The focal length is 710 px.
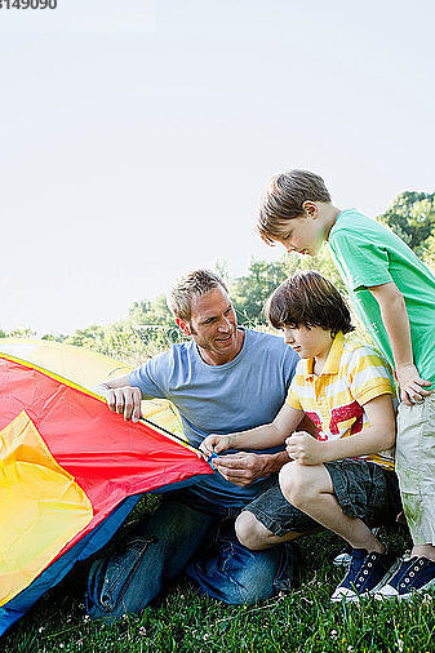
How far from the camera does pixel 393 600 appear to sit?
88.5 inches

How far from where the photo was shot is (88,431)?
9.35ft

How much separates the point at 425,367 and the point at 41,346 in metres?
1.93

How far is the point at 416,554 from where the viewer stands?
7.97 feet

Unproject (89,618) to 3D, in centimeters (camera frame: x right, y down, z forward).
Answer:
(-48, 111, 268)

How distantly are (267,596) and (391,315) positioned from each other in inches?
46.4

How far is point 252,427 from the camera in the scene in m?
3.04

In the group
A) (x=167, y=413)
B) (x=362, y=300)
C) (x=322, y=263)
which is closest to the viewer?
(x=362, y=300)

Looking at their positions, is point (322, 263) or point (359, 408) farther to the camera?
point (322, 263)

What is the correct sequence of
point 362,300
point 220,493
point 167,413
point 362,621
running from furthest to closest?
point 167,413 > point 220,493 > point 362,300 > point 362,621

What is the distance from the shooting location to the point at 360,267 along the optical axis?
233 centimetres

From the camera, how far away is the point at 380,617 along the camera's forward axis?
2107 millimetres

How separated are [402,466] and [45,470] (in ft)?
4.43

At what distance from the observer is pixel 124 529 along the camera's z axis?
311 cm

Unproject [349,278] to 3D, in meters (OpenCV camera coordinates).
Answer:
(0.44, -0.16, 2.38)

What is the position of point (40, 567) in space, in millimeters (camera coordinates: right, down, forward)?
(-627, 853, 2507)

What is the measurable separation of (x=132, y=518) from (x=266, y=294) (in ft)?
23.3

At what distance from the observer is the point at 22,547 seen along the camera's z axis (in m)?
2.53

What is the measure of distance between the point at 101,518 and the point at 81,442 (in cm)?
34

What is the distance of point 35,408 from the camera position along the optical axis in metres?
2.88

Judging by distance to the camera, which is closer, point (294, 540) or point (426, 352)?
point (426, 352)

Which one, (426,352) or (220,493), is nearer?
(426,352)

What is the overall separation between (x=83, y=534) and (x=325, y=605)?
2.92 feet
